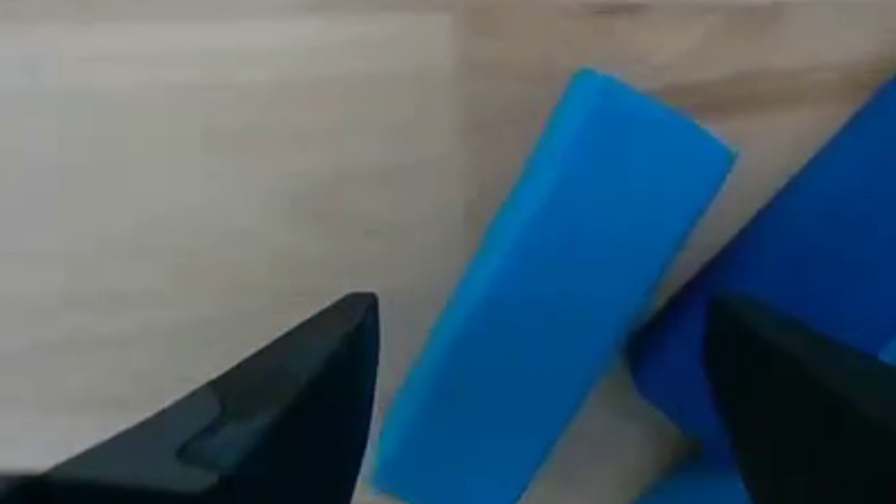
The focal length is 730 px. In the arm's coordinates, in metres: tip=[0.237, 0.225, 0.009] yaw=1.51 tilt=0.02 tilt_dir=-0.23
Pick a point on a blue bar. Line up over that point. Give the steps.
Blue bar: at (542, 322)
Spot straight below the gripper: (558, 323)
Error right in the picture ~ -0.003 m
Error up in the picture ~ 0.002 m
Picture right, in the arm's axes = (cos(yaw), sin(yaw)) = (cos(1.51), sin(1.51)) = (0.061, 0.998)
Picture up, in the arm's axes = (-sin(yaw), cos(yaw)) = (-0.998, 0.061)
Move = error right * picture right + error up * picture up = -0.003 * (0.061, 0.998) + 0.002 * (-0.998, 0.061) = (-0.002, -0.003) m
Goal = tip + move = (0.237, 0.225) + (-0.002, -0.003) = (0.235, 0.222) m
Length of the move = sqrt((-0.002)**2 + (-0.003)**2) = 0.004 m
Lined up already (within 0.02 m)? 0.004 < 0.02, so yes
